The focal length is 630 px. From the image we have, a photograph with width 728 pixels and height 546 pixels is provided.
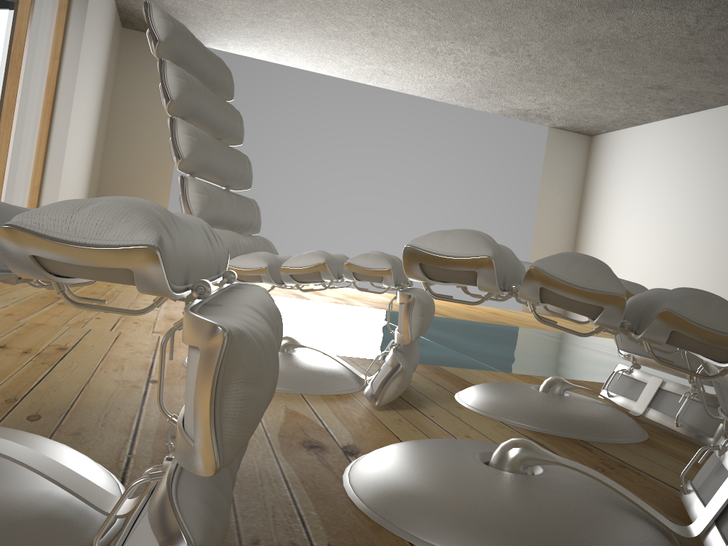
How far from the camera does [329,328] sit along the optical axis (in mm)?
3180

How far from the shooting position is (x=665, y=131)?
7.14 m

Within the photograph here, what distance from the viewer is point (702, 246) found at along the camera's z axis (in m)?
6.40

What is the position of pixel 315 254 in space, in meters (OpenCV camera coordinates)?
(-0.13, 0.00, 1.62)

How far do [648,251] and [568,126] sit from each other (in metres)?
1.98

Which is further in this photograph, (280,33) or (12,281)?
(280,33)

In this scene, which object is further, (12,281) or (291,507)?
(291,507)

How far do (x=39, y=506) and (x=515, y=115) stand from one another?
25.8 feet

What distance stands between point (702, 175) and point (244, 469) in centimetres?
673

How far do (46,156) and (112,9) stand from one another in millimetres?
2004

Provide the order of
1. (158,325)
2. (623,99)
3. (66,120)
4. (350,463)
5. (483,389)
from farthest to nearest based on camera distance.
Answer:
(623,99) → (66,120) → (158,325) → (483,389) → (350,463)

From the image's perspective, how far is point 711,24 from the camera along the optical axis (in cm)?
462

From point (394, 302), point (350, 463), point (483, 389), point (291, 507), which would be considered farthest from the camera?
point (394, 302)

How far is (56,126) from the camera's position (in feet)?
15.5

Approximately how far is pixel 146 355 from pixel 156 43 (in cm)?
87

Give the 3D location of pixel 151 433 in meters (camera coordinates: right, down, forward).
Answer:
(-0.39, 0.33, 1.14)

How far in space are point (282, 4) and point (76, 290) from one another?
3.36 m

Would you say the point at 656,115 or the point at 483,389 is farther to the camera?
the point at 656,115

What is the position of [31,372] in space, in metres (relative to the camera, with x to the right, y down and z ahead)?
(-0.76, 0.27, 1.44)

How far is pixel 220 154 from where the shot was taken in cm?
184

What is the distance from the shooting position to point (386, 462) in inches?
41.3

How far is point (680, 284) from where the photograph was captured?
6601 millimetres

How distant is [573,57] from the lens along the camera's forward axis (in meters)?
5.69
